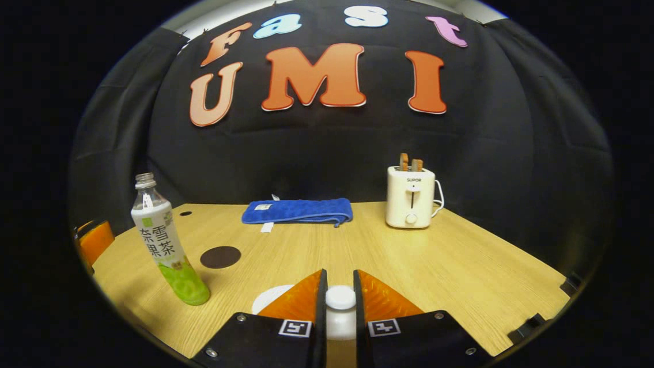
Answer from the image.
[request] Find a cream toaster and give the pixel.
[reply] x=411, y=197
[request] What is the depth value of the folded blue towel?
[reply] around 0.558 m
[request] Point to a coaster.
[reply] x=221, y=257
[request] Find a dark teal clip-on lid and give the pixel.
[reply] not in frame
